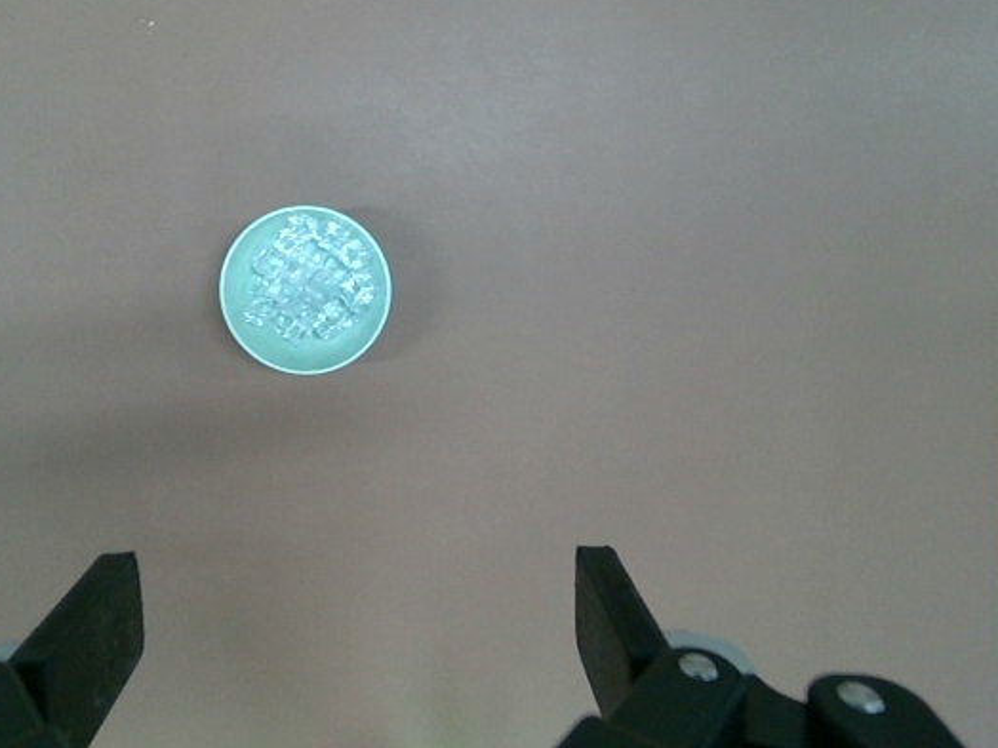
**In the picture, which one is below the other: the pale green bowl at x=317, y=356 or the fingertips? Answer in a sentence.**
In the picture, the fingertips are below the pale green bowl at x=317, y=356.

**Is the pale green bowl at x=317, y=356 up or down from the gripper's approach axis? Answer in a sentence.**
In the end effector's frame, pointing straight at the pale green bowl at x=317, y=356 requires the gripper to move down.

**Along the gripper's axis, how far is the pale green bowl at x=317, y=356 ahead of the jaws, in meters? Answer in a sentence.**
Depth-wise, along the approach, the pale green bowl at x=317, y=356 lies in front of the fingers by 0.442 meters.

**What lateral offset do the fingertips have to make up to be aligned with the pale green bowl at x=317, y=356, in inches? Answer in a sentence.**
The TCP must translate sideways to align with the pale green bowl at x=317, y=356, by 2.4 inches to the left.

